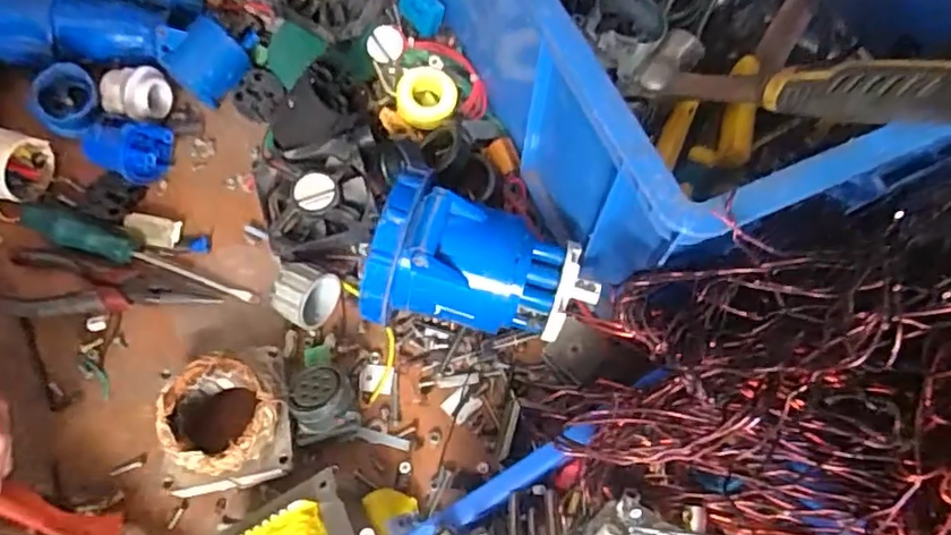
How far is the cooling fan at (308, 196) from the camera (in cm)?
50.6
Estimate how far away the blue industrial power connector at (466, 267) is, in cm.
43.1
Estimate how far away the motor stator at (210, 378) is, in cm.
43.6
